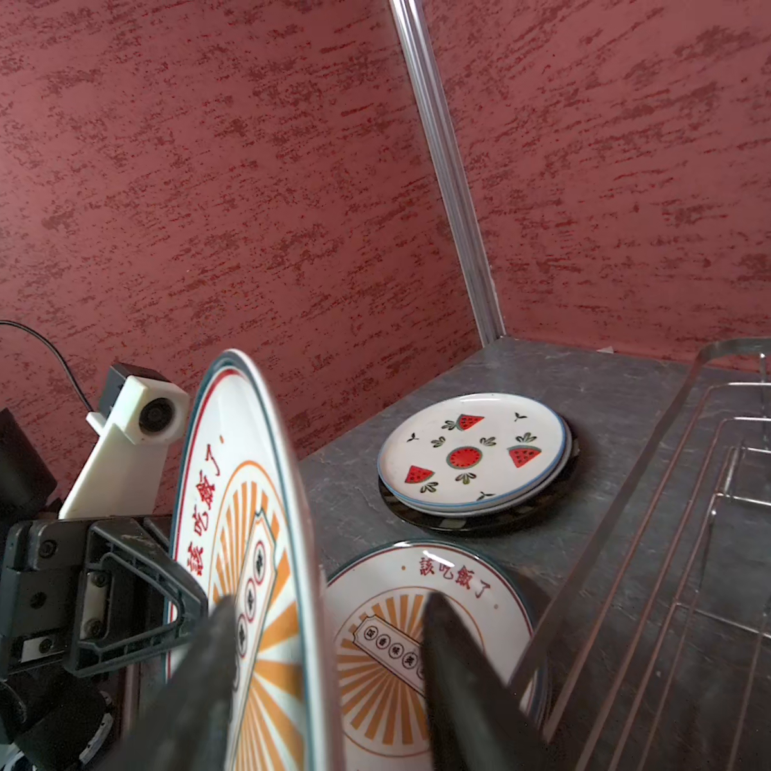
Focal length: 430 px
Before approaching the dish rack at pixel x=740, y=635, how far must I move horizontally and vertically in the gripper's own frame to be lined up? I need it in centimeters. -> 26.8 cm to the right, 17.6 cm down.
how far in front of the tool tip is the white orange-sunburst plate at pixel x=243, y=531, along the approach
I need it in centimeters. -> About 4.7 cm.
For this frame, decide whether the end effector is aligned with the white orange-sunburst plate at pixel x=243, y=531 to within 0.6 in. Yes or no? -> No.
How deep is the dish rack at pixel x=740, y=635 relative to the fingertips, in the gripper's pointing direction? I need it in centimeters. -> About 11.2 cm.
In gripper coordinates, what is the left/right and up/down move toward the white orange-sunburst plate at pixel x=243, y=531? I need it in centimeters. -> 2.6 cm to the left, 2.3 cm down.
